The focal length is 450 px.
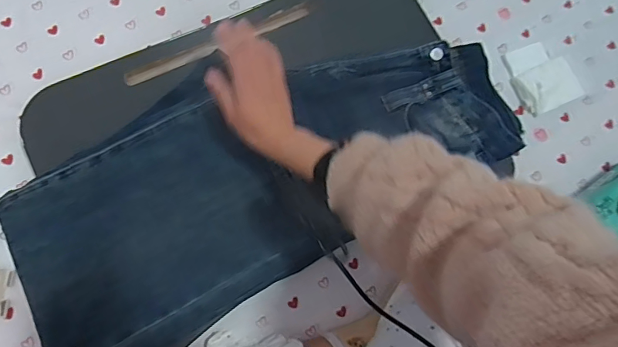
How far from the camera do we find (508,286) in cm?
27.3

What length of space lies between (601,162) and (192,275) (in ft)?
2.044

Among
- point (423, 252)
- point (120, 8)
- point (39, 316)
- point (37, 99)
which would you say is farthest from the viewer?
point (120, 8)

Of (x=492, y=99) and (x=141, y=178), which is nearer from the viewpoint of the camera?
(x=141, y=178)

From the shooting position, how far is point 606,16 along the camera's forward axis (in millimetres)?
797

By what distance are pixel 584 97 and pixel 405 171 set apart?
0.479 metres

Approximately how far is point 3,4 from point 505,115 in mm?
719

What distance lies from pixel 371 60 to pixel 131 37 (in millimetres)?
345

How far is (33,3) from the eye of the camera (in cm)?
61.7

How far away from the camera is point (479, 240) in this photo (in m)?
0.341

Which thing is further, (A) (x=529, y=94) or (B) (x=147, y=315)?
(A) (x=529, y=94)

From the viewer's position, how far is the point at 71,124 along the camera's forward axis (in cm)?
57.1

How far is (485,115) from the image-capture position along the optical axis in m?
0.649

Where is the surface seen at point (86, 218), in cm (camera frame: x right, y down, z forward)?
(-27.2, 5.6, 51.9)

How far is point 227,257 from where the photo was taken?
542 millimetres

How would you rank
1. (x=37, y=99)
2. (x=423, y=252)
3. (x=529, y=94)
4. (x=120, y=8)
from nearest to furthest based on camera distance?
(x=423, y=252), (x=37, y=99), (x=120, y=8), (x=529, y=94)

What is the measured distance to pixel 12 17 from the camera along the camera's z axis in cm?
60.4

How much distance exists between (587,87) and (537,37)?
0.106 metres

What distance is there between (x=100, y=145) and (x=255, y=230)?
0.731 ft

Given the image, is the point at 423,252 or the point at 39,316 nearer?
the point at 423,252

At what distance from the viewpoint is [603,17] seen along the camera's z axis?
79.8 centimetres

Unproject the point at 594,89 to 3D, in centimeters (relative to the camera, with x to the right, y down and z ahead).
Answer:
(42.3, -12.4, 76.0)

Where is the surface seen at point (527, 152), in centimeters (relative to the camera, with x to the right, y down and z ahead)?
(30.8, -2.9, 70.8)
